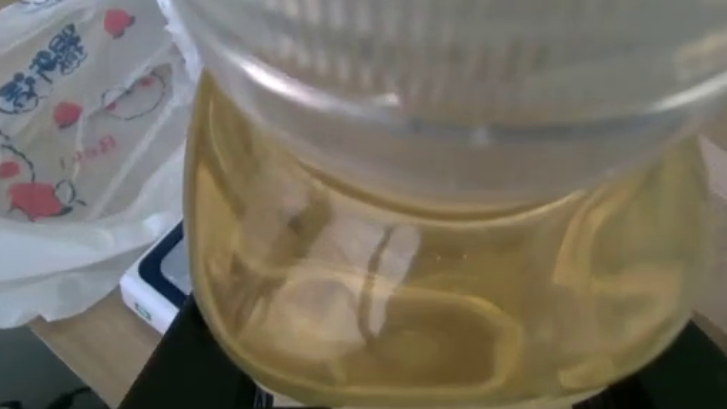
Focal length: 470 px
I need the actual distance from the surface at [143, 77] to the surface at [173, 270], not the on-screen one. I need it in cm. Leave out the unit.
25.0
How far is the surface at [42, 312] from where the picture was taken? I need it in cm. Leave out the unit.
36.4
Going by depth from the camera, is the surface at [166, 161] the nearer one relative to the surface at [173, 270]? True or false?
False
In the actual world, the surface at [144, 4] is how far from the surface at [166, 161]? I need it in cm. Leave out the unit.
16.1
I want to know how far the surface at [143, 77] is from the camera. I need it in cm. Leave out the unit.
50.4
